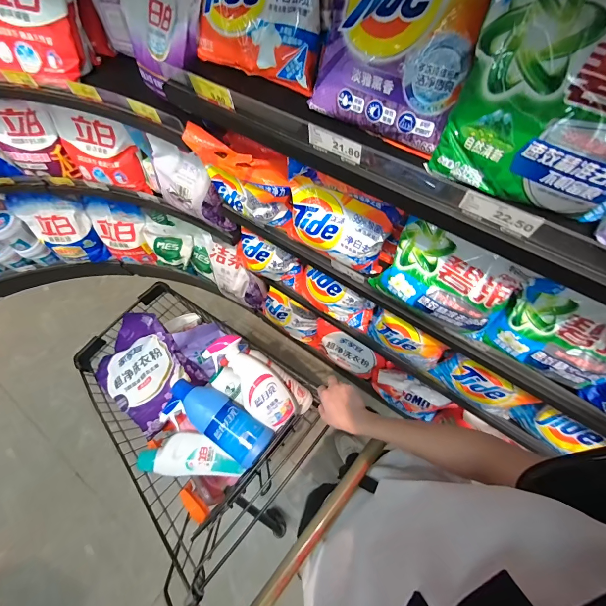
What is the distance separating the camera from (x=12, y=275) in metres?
1.722

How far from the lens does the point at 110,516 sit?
134.8cm

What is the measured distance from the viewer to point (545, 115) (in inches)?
12.75

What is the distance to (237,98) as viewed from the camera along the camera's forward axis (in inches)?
20.02

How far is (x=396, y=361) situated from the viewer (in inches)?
38.92

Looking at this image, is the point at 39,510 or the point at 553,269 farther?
the point at 39,510

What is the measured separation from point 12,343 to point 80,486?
89.6cm

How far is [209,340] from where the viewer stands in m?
0.899

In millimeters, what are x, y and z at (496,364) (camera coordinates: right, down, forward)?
(400, 127, 633)

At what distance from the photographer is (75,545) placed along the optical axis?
1.288m

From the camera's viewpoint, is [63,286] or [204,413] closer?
[204,413]

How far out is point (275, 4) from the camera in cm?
49.2

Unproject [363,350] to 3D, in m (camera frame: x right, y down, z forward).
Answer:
(0.225, 0.175, 1.134)

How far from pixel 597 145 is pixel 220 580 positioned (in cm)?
159.3

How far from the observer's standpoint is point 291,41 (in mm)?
496

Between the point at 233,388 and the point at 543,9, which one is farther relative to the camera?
the point at 233,388

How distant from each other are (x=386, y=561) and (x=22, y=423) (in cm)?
198.3

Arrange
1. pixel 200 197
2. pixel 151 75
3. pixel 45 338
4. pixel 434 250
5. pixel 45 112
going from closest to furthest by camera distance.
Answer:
pixel 434 250
pixel 151 75
pixel 200 197
pixel 45 112
pixel 45 338

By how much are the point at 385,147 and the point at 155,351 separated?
71.7 centimetres

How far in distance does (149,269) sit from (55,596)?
4.960 ft

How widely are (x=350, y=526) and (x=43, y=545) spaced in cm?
165.1

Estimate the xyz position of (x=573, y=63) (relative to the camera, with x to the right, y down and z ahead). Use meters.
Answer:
(0.265, -0.235, 0.300)

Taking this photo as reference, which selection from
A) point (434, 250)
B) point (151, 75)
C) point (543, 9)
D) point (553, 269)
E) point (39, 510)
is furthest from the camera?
point (39, 510)
